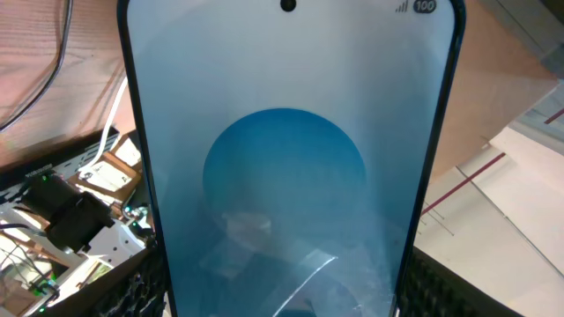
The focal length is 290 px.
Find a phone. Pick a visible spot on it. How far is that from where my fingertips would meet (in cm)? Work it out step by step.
Where the fingertips would meet: pixel (281, 260), depth: about 9.5 cm
Phone: pixel (288, 89), depth: about 6.9 cm
Ahead = object depth - fingertip depth = 6.9 - 9.5 = -2.6 cm
Right of the fingertips: about 0.2 cm
Down from the fingertips: about -5.0 cm
Distance = sqrt(ahead^2 + right^2 + down^2) = sqrt((-2.6)^2 + 0.2^2 + (-5.0)^2) = 5.6 cm
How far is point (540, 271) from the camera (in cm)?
236.8
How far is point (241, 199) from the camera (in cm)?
8.0
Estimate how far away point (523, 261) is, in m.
2.502
